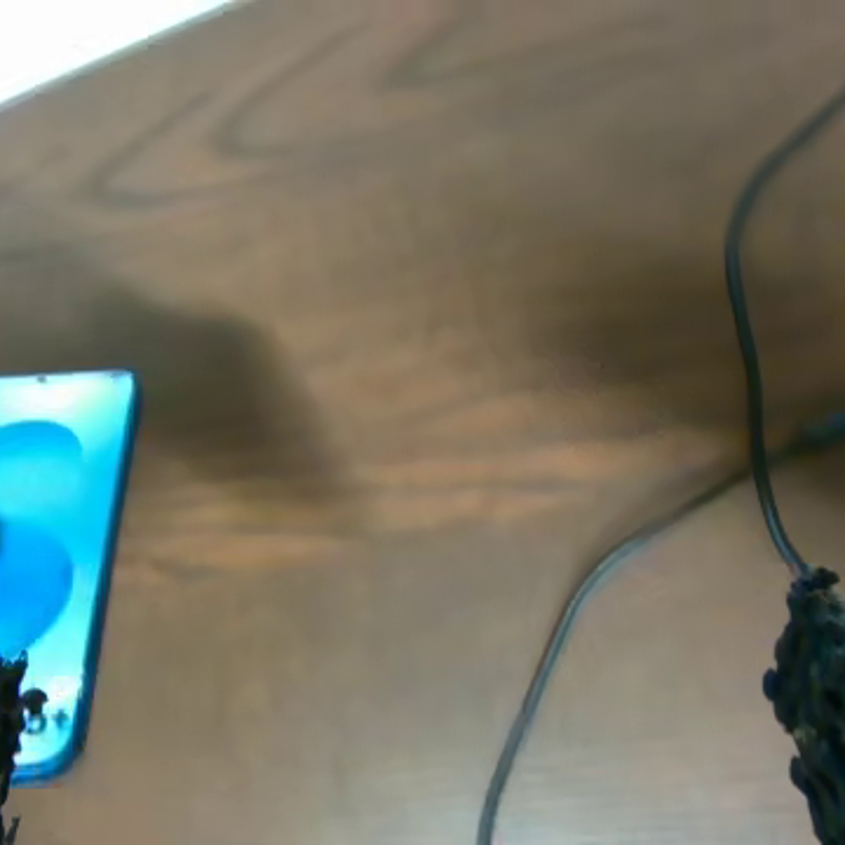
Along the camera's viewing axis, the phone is 9.8 in out.
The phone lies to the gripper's left.
